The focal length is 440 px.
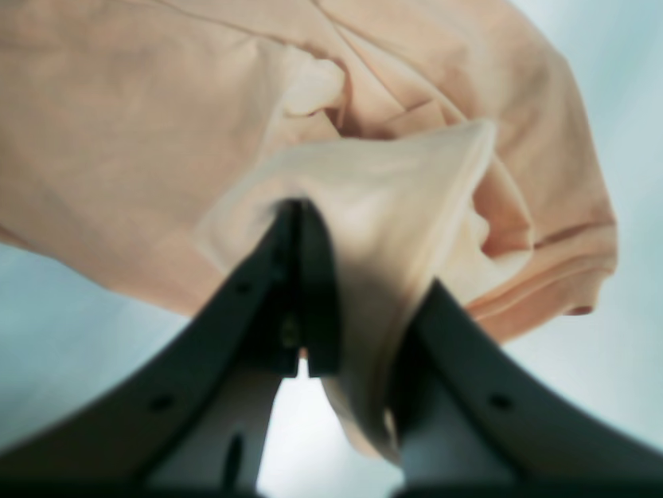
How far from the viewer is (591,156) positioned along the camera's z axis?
23.1 centimetres

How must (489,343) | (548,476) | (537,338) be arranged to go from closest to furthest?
(548,476) < (489,343) < (537,338)

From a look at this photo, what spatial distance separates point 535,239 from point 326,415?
148 mm

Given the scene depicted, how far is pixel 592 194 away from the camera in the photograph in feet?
0.740

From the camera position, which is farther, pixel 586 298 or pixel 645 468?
pixel 586 298

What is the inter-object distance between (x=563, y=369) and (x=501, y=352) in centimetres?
19.8

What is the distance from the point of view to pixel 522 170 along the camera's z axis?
0.721 feet

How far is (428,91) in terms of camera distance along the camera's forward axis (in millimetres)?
230

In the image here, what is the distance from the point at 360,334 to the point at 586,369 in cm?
20.0

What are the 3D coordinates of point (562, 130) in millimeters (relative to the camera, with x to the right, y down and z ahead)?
(120, -62, 224)

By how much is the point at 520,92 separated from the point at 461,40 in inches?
1.65

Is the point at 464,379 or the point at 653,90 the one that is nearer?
the point at 464,379

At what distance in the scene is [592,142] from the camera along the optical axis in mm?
234

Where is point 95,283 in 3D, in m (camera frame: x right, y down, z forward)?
(-0.146, 0.021, 0.271)

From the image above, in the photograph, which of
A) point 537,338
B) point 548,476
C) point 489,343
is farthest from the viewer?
point 537,338

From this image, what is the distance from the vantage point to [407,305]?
0.274 feet

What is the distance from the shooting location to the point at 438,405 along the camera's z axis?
0.067 meters

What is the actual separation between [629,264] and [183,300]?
0.249 m

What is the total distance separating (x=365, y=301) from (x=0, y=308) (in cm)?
31.0

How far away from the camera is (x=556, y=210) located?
0.219 m

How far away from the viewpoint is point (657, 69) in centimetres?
24.6

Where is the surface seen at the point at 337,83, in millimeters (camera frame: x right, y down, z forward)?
(4, -91, 238)
